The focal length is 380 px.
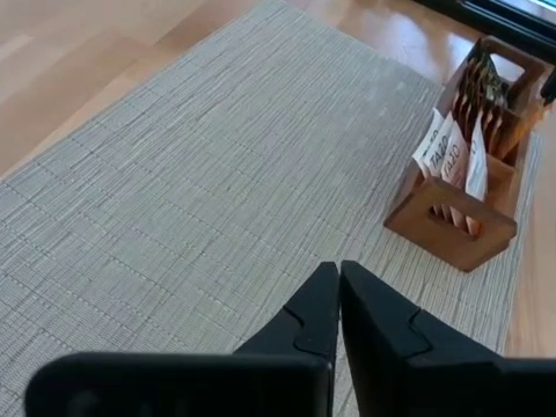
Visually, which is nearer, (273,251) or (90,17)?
(273,251)

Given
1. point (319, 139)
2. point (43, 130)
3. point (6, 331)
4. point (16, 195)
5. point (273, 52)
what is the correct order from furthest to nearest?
1. point (273, 52)
2. point (319, 139)
3. point (43, 130)
4. point (16, 195)
5. point (6, 331)

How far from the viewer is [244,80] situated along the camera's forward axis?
1.204 ft

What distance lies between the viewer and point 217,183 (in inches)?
11.63

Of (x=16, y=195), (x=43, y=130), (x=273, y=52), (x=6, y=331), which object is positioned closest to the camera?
(x=6, y=331)

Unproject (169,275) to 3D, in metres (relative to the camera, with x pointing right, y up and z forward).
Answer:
(-0.071, -0.044, 0.249)

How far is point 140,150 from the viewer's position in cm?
29.8

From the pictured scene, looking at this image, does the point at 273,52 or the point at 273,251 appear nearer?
the point at 273,251

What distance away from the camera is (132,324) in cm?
22.8

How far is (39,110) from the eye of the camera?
0.298 meters

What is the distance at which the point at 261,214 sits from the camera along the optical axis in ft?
0.946

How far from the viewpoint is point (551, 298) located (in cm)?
30.4

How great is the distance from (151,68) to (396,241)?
0.268 metres

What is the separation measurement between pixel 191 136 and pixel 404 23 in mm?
353

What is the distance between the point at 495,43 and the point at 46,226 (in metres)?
0.414

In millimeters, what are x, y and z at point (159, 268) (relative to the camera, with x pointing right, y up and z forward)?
(-78, -39, 250)

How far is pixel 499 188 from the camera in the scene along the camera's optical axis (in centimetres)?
29.1

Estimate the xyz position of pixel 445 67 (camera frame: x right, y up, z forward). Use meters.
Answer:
(0.208, 0.175, 0.458)

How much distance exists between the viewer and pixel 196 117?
328mm

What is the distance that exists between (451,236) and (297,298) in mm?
240

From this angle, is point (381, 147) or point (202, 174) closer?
point (202, 174)

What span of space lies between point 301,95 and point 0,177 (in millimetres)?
258

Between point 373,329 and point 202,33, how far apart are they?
39.6cm
